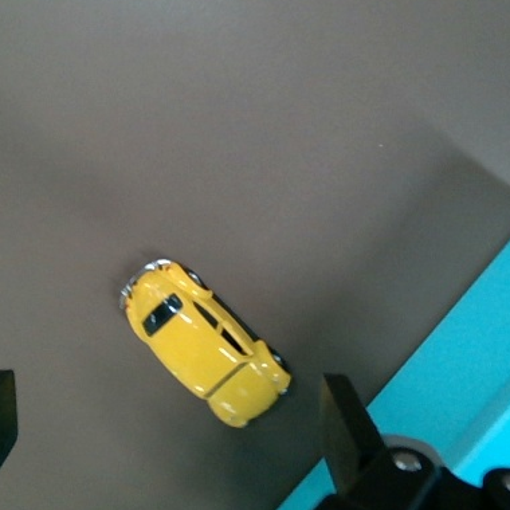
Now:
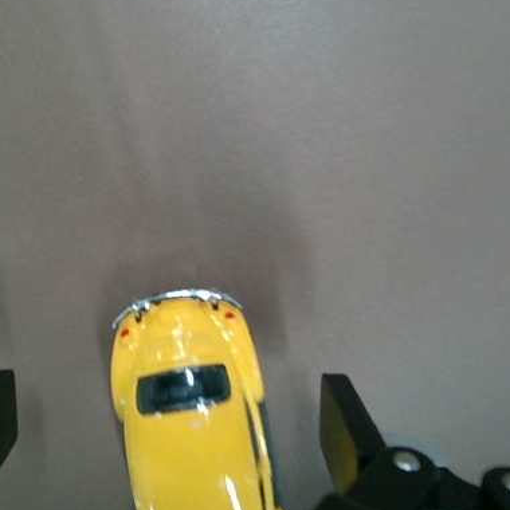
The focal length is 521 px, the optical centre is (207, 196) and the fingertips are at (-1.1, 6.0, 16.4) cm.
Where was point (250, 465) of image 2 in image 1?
[211, 330]
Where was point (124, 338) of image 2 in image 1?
[127, 309]
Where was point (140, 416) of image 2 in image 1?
[150, 338]
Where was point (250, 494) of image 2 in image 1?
[222, 343]
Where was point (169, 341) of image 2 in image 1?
[147, 297]
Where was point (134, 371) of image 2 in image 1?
[138, 320]
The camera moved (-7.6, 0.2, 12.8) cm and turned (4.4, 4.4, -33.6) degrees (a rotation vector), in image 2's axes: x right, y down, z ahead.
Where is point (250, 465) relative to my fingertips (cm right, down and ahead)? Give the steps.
Same point in image 1: (211, 330)
Lens distortion: small
Corrected for the turn = (211, 330) rotated by (-4.4, -4.4, 33.6) degrees = (84, 340)
Disparity in x = 84 - 250 = -166 px
Pixels from centre = 84 - 207 = -123 px
Depth = (focal length × move right - pixels from centre × move ahead) / disparity = (521 × (-7.6) - (-123) × 12.8) / (-166) = (-3959.6 - (-1574.4)) / (-166) = -2385.2 / (-166) = 14.4 cm
Right of the camera = (x - centre x) × depth / focal length = (250 - 207) × 14.4 / 521 = 1.2 cm
Down from the camera = (y - centre y) × depth / focal length = (465 - 196) × 14.4 / 521 = 7.4 cm
From the fingertips = (right, down, depth) - fingertips = (1.2, 7.4, 14.4) - (-1.1, 6.0, 16.4) = (2.3, 1.4, -2.0) cm
Between the fingers? maybe
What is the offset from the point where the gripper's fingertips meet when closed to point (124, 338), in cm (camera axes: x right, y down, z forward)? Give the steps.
Same point in image 1: (127, 309)
Lens distortion: small
Corrected for the turn = (127, 309) rotated by (-4.4, -4.4, 33.6) degrees = (23, 274)
Disparity in x = 23 - 124 = -101 px
Pixels from centre = 23 - 207 = -184 px
Depth = (focal length × move right - pixels from centre × move ahead) / disparity = (521 × (-7.6) - (-184) × 12.8) / (-101) = (-3959.6 - (-2355.2)) / (-101) = -1604.4 / (-101) = 15.9 cm
Right of the camera = (x - centre x) × depth / focal length = (124 - 207) × 15.9 / 521 = -2.5 cm
Down from the camera = (y - centre y) × depth / focal length = (338 - 196) × 15.9 / 521 = 4.3 cm
From the fingertips = (right, down, depth) - fingertips = (-2.5, 4.3, 15.9) - (-1.1, 6.0, 16.4) = (-1.4, -1.7, -0.5) cm
Between the fingers? maybe
